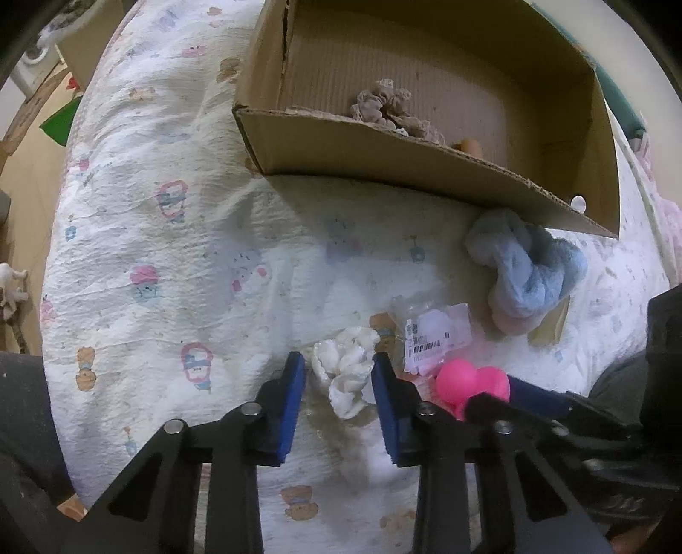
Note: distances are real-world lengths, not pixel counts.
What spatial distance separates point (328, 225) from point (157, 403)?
0.144 m

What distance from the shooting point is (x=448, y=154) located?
8.0 cm

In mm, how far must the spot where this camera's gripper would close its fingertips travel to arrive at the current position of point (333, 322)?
22

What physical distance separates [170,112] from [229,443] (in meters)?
0.221

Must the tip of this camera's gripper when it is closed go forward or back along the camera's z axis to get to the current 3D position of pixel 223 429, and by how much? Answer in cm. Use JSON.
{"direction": "back", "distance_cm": 6.3}

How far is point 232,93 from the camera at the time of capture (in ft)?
0.482

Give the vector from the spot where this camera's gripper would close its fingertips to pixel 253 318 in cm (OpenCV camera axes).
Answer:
(-4.4, -1.9, 0.3)

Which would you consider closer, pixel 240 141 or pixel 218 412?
pixel 218 412

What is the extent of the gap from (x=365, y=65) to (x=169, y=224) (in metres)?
0.183

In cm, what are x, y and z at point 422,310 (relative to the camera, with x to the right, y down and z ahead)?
(5.3, 1.2, 15.8)

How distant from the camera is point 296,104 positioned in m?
0.148

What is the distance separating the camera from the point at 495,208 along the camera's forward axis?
0.517 feet

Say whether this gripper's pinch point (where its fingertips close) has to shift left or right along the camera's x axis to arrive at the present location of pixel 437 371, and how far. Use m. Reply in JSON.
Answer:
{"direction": "right", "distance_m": 0.063}

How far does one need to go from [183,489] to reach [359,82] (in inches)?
9.63

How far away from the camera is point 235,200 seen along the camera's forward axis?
12.9 centimetres

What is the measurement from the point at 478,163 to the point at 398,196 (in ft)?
0.264

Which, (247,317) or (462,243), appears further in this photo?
(462,243)

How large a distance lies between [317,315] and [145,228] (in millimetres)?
116

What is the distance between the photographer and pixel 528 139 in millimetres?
189

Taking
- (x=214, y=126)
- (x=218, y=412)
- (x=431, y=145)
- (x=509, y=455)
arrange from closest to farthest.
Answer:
(x=509, y=455)
(x=431, y=145)
(x=218, y=412)
(x=214, y=126)

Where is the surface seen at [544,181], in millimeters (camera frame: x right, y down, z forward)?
(223, -117, 199)

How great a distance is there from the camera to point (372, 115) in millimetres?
146

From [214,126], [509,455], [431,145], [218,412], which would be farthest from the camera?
[214,126]

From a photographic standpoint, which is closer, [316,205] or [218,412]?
[218,412]

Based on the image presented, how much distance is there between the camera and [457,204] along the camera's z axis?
0.170m

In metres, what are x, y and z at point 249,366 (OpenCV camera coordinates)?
(-0.047, 0.040, 0.130)

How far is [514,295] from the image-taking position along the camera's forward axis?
0.425ft
